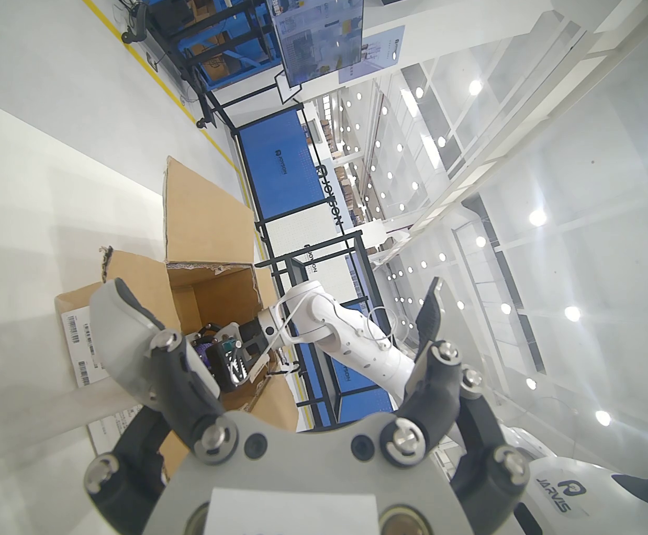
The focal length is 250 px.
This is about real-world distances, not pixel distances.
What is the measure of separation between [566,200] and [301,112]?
13.606ft

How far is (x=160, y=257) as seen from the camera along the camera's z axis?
1.645ft

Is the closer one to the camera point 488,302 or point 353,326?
point 353,326

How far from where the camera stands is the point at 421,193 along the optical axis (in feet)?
17.844

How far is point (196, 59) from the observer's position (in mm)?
2257

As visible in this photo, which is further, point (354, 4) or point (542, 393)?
point (542, 393)

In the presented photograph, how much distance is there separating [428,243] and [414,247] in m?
0.364

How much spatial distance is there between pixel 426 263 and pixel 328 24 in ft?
16.953

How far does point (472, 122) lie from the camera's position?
4317 mm

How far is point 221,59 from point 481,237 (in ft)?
16.660

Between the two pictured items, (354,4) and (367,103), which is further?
(367,103)

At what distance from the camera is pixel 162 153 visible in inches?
68.11

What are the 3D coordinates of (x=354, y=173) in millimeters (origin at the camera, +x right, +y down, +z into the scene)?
(713, -2202, 5889)

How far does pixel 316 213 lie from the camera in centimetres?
340.9

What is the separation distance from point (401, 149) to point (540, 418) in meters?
5.865

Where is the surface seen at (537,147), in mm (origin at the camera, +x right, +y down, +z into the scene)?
(3362, -1885, 3895)

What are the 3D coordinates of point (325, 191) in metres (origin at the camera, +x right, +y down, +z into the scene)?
(0.024, -1.052, 3.483)

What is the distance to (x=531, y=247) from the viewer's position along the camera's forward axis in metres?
4.239

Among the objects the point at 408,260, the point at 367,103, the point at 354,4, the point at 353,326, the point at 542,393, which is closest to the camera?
the point at 353,326

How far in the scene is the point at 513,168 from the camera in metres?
4.248

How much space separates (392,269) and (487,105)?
3681mm

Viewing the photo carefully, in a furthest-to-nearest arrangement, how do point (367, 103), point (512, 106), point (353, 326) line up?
point (367, 103) → point (512, 106) → point (353, 326)

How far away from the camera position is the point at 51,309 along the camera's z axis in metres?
0.273
